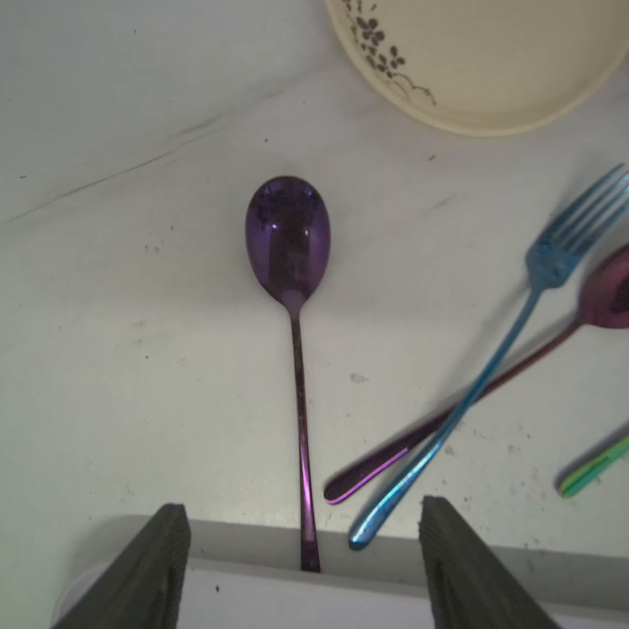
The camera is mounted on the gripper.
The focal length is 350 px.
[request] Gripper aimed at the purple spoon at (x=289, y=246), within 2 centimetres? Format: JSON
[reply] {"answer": false}
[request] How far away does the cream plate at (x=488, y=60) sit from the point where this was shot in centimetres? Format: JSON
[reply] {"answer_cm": 16.4}
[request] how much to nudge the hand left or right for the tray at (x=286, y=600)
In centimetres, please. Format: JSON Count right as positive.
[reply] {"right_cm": 0.4}
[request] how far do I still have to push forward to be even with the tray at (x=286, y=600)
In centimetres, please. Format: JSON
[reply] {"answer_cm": 3.6}
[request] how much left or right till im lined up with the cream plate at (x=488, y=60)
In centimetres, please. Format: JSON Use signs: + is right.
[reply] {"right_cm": 9.7}
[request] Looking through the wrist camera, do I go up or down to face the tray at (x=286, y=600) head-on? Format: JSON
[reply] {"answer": "down"}
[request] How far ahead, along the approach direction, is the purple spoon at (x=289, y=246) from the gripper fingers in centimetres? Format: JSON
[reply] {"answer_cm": 9.1}
